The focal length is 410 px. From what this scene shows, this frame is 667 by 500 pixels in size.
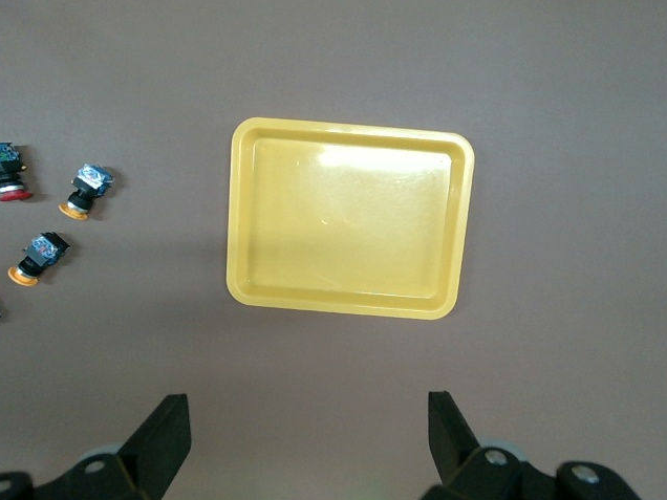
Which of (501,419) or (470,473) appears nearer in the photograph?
(470,473)

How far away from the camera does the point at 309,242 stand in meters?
0.603

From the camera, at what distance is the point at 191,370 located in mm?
637

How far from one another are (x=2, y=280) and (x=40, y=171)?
0.601 feet

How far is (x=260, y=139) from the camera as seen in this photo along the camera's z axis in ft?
1.910

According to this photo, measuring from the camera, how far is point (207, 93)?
0.575 meters

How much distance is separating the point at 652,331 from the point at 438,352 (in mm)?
326

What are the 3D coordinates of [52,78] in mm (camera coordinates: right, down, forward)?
(-401, -246, 578)

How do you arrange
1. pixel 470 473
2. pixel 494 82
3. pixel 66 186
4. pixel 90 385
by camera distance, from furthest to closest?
pixel 90 385 → pixel 66 186 → pixel 494 82 → pixel 470 473

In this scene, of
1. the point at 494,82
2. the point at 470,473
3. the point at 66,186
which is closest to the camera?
the point at 470,473

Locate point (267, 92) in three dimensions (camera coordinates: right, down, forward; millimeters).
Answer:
(-92, -222, 573)

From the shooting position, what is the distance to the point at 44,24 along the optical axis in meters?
0.568

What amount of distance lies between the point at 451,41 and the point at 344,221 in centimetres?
29.0

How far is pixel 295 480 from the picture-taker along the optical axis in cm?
66.0

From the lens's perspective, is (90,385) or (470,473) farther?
(90,385)

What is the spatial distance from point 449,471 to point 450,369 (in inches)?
21.20

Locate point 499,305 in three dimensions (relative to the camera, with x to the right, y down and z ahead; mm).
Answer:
(251, 84, 608)

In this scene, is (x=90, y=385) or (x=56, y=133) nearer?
(x=56, y=133)

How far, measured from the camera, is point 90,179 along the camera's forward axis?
0.565 m

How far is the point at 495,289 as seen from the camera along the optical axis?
0.605m

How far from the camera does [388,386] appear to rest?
63.2 cm

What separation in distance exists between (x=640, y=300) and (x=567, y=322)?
0.111 meters

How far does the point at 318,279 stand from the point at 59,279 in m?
0.400
